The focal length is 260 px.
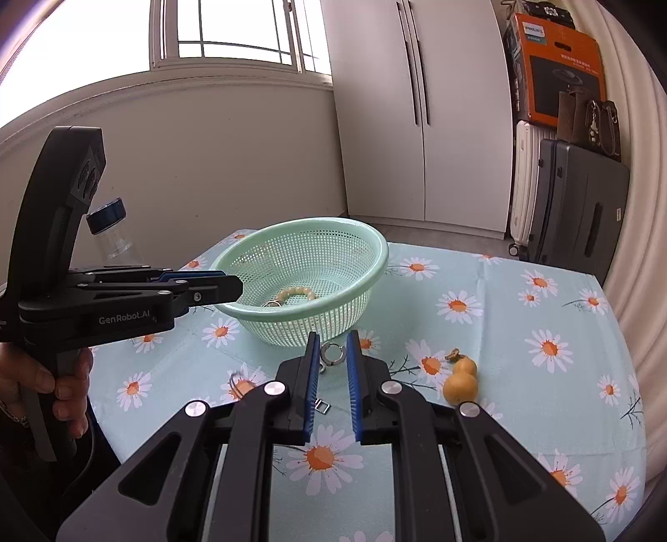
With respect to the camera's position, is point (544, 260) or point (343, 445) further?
point (544, 260)

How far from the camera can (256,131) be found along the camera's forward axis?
88.6cm

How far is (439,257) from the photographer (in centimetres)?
38.7

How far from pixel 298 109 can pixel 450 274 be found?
114.0cm

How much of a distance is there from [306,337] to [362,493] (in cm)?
15.3

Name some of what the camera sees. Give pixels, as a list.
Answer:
- small silver ring (332, 355)

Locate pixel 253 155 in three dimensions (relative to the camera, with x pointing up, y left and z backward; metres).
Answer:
(0.488, 0.308, -0.912)

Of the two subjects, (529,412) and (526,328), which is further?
(526,328)

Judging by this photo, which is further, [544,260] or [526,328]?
[544,260]

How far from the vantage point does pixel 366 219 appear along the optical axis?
162.1 cm

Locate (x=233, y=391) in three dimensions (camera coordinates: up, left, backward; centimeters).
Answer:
(-11.5, 9.8, -22.9)

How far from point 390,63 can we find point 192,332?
4.856 ft

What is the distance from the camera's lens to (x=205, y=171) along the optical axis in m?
0.744

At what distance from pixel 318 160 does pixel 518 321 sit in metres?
1.287

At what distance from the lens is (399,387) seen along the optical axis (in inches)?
2.92

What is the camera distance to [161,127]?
1.799 ft

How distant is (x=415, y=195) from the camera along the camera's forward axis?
1375 mm

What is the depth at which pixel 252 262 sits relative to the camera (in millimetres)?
354
